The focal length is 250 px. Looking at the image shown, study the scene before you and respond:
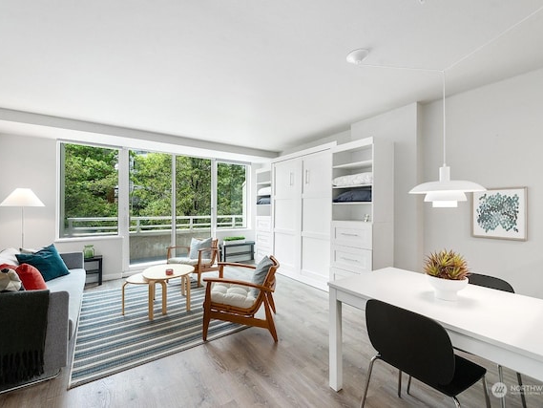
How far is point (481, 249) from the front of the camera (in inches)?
111

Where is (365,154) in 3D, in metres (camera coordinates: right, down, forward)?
(1.40, -0.74, 3.81)

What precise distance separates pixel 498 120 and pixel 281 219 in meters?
3.25

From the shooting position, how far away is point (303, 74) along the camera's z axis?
7.91 ft

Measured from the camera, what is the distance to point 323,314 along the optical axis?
10.0 ft

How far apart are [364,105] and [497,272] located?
7.72ft

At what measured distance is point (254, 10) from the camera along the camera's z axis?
5.27ft

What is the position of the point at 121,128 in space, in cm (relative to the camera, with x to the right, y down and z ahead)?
(-236, -118, 384)

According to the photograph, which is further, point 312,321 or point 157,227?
point 157,227

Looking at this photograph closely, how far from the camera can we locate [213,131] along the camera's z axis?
13.6ft

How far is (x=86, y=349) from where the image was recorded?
2.18m

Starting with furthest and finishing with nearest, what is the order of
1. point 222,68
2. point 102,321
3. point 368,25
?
point 102,321 > point 222,68 > point 368,25

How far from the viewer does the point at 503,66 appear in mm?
2386

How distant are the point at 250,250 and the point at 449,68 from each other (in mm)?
4753

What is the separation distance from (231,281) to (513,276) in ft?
9.25

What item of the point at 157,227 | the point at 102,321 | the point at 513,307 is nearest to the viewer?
the point at 513,307

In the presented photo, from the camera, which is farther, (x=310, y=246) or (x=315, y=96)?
(x=310, y=246)

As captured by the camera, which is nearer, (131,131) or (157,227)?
(131,131)

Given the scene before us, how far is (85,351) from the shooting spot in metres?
2.15

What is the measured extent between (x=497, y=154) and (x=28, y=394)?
4.55 m

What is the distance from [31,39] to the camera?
1803mm

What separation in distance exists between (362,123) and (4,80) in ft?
13.9

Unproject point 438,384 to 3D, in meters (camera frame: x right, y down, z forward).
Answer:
(0.78, 0.85, 1.22)
